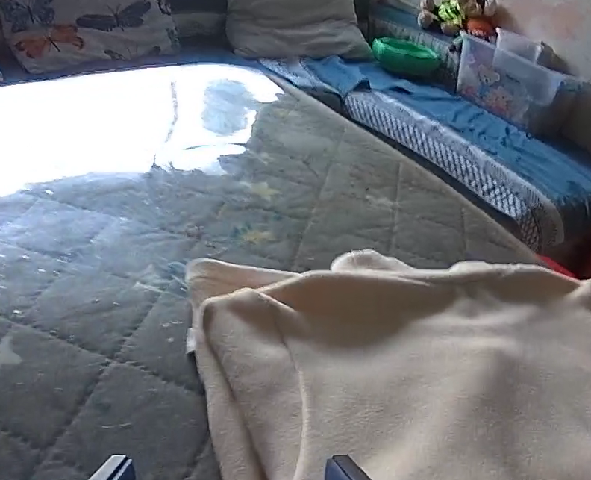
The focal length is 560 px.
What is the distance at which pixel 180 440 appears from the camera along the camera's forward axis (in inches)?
7.65

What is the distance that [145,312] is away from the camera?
252 millimetres

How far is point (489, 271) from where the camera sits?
29.0cm

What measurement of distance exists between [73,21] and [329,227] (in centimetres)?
171.7

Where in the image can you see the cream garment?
(445, 377)

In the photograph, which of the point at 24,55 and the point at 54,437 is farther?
the point at 24,55

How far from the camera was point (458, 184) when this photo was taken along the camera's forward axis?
4.935ft

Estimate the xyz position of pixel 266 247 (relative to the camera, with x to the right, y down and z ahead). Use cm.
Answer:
(-1.7, 0.4, 32.4)

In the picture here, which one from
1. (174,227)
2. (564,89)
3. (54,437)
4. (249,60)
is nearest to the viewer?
(54,437)

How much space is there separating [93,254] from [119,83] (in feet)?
1.042

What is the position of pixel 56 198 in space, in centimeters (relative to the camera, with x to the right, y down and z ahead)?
(-15.1, -3.0, 33.0)

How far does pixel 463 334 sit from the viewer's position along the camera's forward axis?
0.246m

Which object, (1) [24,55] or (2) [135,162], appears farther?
(1) [24,55]

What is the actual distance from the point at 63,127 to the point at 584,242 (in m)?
1.556

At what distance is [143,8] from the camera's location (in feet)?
6.003

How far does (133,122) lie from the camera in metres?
0.455

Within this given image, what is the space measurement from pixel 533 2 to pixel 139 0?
4.946 feet

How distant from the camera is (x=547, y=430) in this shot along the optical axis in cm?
20.5
